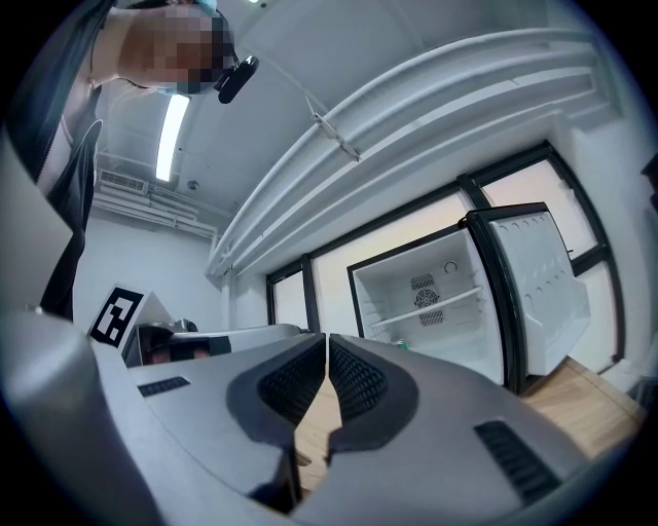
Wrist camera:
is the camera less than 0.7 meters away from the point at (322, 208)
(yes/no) no
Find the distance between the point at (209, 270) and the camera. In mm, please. 2267
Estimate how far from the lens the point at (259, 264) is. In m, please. 2.020
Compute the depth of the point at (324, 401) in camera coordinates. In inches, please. 18.5
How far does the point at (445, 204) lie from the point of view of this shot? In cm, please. 96.4
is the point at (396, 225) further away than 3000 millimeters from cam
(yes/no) no
